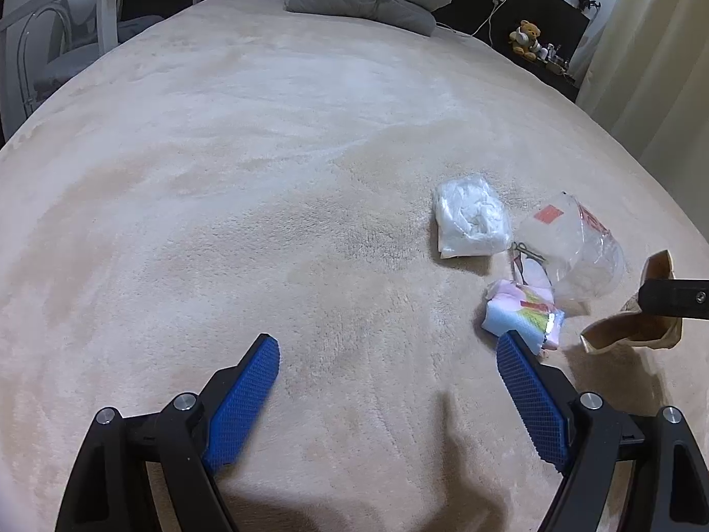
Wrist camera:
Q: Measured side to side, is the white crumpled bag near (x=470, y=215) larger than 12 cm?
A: No.
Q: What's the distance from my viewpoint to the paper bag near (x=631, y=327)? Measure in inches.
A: 5 in.
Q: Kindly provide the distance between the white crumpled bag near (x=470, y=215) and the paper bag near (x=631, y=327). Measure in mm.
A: 122 mm.
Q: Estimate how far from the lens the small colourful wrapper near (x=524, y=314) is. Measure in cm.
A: 16 cm.
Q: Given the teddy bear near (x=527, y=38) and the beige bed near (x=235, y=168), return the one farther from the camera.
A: The teddy bear.
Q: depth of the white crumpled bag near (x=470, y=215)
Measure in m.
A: 0.20 m.
